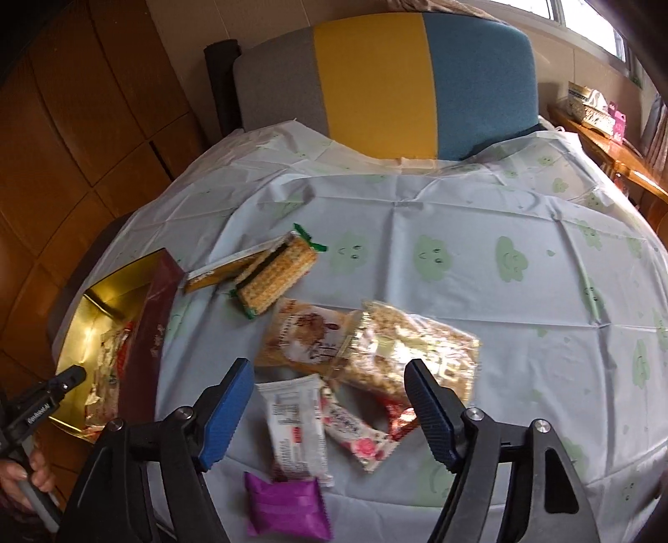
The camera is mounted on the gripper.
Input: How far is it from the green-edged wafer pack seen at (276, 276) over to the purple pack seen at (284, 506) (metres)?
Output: 0.206 metres
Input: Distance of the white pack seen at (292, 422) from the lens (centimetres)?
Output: 17.3 centimetres
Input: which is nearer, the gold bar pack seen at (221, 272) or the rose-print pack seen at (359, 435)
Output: the rose-print pack
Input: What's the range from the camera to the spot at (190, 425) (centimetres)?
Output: 6.5 centimetres
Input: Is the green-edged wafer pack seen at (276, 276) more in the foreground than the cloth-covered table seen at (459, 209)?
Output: yep
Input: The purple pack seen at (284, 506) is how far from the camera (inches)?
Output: 5.0 inches
